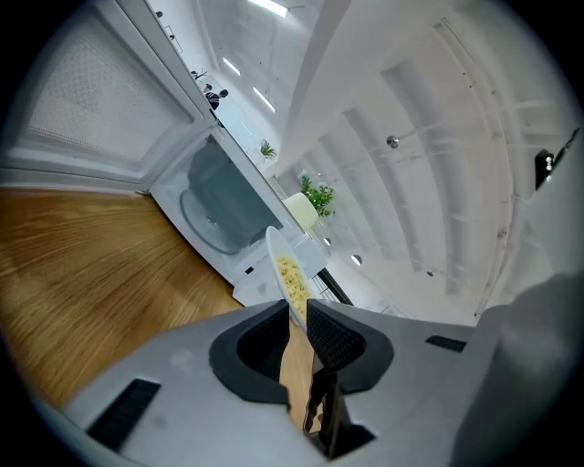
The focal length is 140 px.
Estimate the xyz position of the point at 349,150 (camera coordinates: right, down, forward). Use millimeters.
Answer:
(1431, -2201, 3182)

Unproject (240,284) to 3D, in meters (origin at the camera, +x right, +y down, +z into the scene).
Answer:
(-0.134, 0.124, 0.321)

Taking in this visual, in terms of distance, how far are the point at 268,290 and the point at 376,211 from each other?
4.526 m

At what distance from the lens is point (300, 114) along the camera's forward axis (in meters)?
1.737

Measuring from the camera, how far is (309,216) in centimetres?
42.9

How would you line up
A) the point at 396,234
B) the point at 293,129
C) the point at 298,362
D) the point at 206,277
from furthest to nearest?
the point at 396,234 → the point at 293,129 → the point at 298,362 → the point at 206,277

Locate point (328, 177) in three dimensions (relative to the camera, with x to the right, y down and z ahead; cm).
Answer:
(121.8, -202.6, 462.1)

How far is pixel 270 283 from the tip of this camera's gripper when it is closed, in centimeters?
22.7

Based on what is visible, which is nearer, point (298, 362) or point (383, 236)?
point (298, 362)

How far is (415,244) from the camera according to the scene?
3.316 meters

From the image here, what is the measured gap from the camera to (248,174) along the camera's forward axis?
0.892 ft

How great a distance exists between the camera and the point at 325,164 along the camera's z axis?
14.056 feet

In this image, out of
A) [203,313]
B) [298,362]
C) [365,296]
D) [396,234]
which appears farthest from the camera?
[365,296]

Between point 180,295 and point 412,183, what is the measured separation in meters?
3.672

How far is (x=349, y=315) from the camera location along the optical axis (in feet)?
0.256

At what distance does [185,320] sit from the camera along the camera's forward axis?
186mm

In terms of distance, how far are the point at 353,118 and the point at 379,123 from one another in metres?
0.627

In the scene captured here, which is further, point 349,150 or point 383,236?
point 383,236

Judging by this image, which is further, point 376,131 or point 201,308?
point 376,131

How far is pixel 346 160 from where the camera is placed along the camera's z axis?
3488 millimetres

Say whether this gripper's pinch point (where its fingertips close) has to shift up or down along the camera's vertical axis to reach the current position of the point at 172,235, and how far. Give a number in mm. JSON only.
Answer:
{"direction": "up", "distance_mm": 51}

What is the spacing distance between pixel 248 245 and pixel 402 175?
3.490 meters

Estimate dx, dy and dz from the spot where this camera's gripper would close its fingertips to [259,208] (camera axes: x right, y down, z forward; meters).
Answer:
(-0.091, -0.116, 0.210)

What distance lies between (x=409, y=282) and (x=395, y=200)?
3.453m

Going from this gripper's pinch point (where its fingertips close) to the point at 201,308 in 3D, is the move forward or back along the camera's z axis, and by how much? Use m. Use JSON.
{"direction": "forward", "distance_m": 0.116}

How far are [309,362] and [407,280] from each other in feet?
19.403

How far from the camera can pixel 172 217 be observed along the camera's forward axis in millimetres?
257
